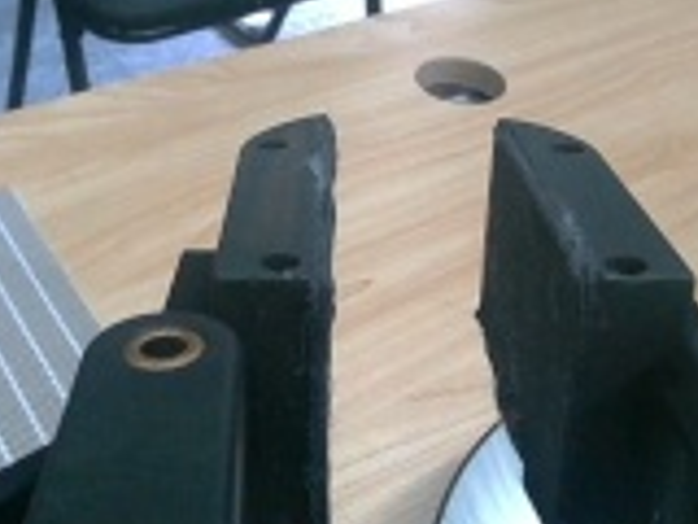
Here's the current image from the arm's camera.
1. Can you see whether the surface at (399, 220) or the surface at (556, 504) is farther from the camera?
The surface at (399, 220).
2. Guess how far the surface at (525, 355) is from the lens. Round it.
0.09m.
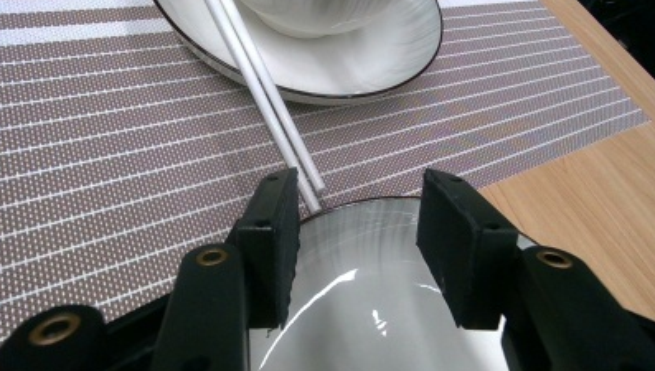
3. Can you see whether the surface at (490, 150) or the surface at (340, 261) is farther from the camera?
The surface at (490, 150).
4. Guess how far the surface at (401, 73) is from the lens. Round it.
0.21m.
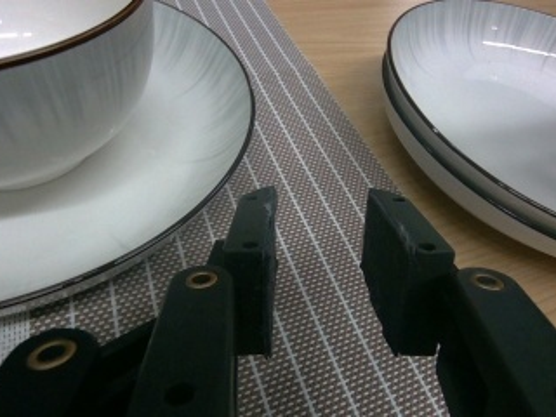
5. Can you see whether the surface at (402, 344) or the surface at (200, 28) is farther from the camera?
The surface at (200, 28).
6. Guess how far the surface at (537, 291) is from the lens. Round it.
0.15m.
